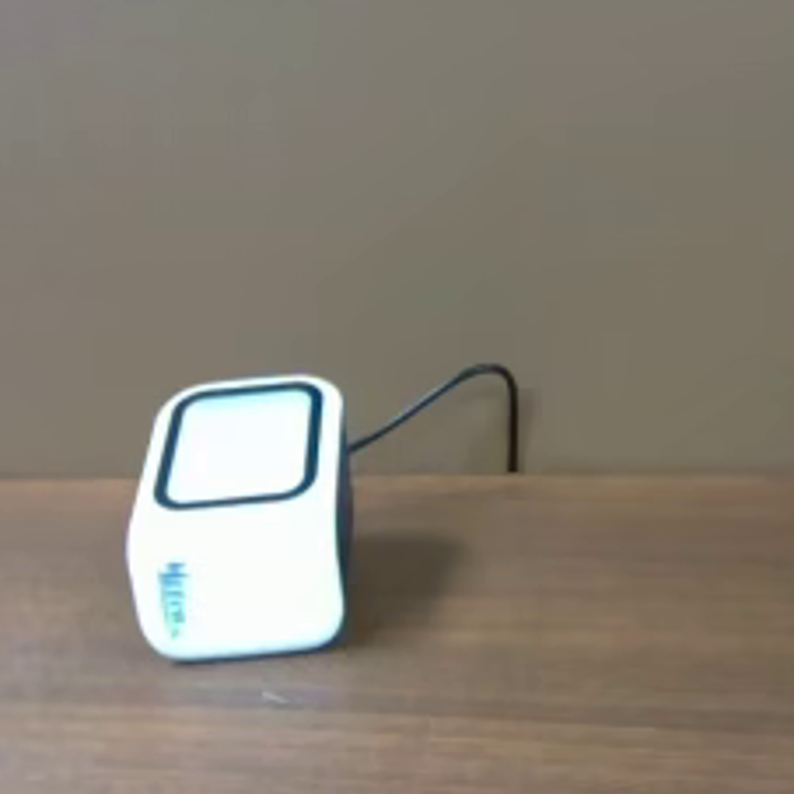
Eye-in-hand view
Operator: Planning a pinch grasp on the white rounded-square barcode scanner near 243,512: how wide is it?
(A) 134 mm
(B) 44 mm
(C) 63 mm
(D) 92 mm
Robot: (D)
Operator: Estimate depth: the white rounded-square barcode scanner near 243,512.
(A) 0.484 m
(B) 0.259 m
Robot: (A)
